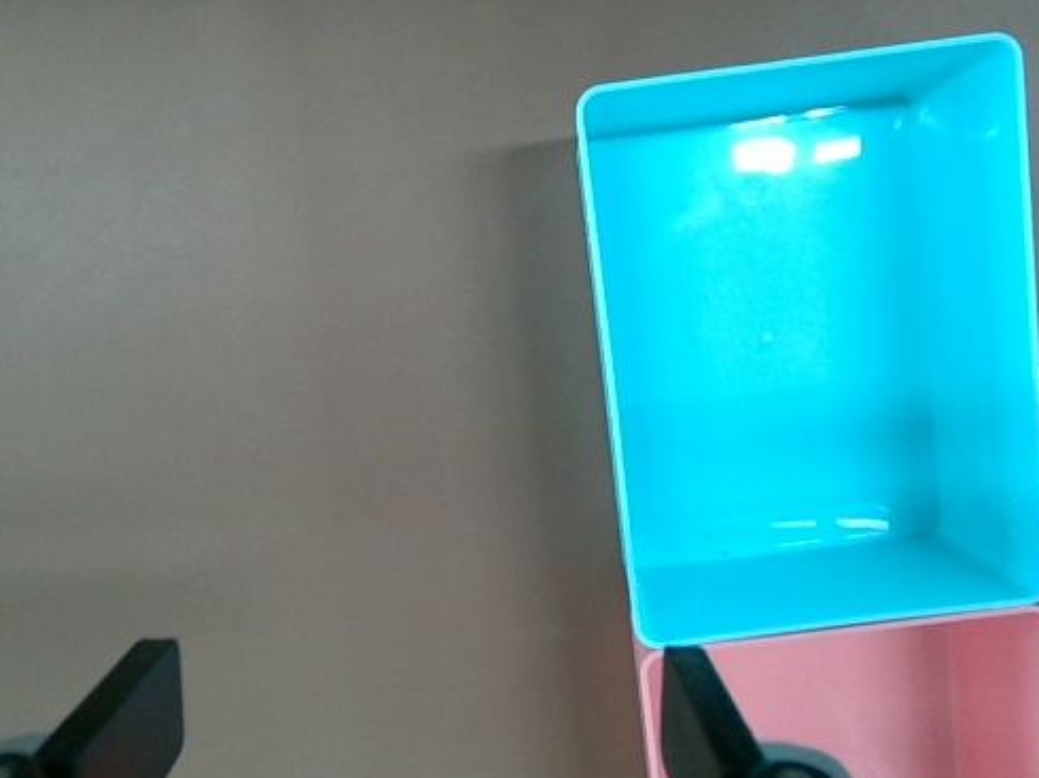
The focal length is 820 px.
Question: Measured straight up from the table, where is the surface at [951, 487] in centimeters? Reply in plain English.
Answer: Its height is 1.6cm.

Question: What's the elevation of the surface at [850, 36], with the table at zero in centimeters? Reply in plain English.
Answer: Its height is 0.0cm.

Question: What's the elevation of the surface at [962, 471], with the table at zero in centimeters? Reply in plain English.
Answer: Its height is 3.0cm.

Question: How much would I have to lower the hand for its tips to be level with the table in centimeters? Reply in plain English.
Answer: The tips are 39.5cm up.

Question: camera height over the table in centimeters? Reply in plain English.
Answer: The camera is at 55.2cm.

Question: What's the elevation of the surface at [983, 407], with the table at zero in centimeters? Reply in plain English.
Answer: Its height is 5.3cm.

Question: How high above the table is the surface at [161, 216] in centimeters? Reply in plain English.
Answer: It's 0.0cm up.

